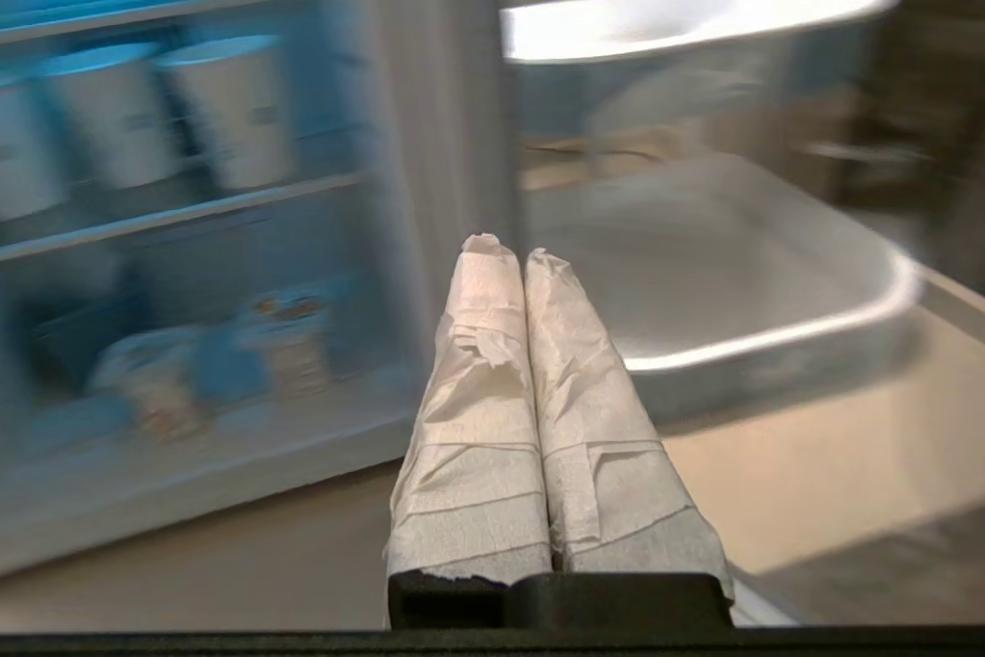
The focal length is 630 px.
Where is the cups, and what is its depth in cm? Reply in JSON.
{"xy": [232, 108], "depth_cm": 41.2}
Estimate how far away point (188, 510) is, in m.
0.441
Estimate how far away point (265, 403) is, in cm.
47.2
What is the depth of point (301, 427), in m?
0.449
